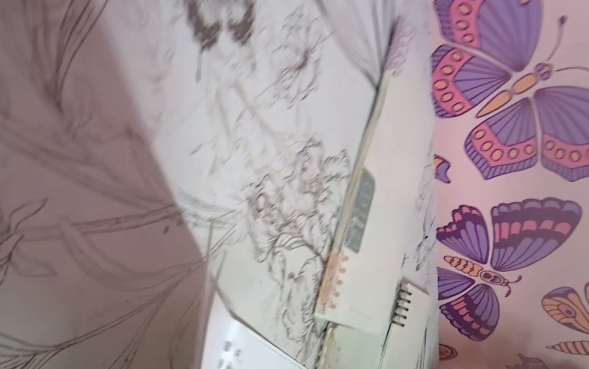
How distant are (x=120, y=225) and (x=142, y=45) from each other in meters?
0.070

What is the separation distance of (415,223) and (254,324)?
345 mm

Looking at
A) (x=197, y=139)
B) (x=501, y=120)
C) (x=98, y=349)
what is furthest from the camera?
(x=501, y=120)

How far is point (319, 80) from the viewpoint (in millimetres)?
281

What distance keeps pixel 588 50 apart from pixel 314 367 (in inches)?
15.75

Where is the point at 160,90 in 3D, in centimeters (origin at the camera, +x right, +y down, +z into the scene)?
(-5.8, -3.8, 15.7)

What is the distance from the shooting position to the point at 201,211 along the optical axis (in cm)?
19.1

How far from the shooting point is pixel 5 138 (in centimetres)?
10.2

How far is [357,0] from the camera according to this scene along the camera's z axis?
1.034ft

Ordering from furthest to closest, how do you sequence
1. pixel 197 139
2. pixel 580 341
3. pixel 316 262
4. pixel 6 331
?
pixel 580 341 → pixel 316 262 → pixel 197 139 → pixel 6 331

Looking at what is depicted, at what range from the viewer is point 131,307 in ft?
0.514

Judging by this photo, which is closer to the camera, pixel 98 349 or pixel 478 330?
pixel 98 349

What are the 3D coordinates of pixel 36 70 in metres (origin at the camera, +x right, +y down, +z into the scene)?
(-0.084, -0.036, 0.109)

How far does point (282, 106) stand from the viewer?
245mm

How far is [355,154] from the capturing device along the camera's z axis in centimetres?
35.4

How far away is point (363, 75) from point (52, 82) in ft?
0.887

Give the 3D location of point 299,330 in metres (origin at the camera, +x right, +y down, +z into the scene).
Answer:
(0.002, 0.109, 0.306)

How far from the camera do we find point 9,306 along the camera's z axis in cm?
10.8

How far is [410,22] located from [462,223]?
349 millimetres

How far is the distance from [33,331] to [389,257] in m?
0.385

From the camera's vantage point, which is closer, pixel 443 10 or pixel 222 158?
pixel 222 158

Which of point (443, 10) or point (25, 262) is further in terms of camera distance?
point (443, 10)

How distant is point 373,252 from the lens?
0.402 m
